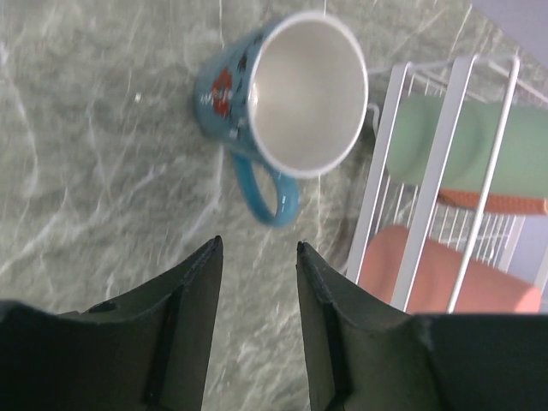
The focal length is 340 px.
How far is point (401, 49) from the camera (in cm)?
35.5
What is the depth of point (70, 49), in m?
0.194
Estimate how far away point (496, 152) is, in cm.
22.6
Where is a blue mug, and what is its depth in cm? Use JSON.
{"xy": [278, 68], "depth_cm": 21.1}
